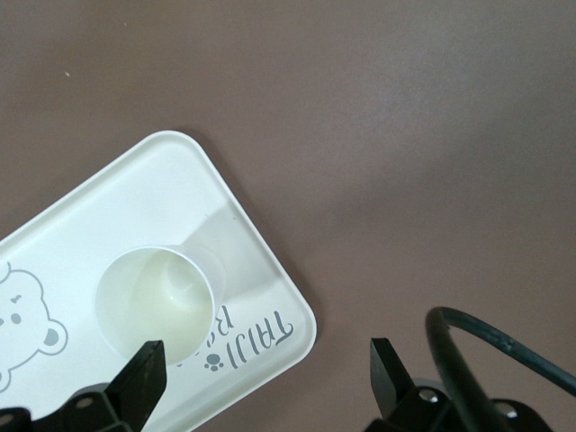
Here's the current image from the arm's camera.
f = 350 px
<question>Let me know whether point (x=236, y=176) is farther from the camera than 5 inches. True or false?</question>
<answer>true</answer>
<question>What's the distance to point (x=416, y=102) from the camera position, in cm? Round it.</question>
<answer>29 centimetres</answer>
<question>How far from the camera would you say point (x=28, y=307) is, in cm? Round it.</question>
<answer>30 centimetres</answer>
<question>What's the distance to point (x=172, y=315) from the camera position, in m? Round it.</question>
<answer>0.29 metres</answer>
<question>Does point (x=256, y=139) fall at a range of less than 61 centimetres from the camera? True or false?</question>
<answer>true</answer>
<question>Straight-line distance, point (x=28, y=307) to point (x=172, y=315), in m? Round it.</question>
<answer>0.13 metres</answer>
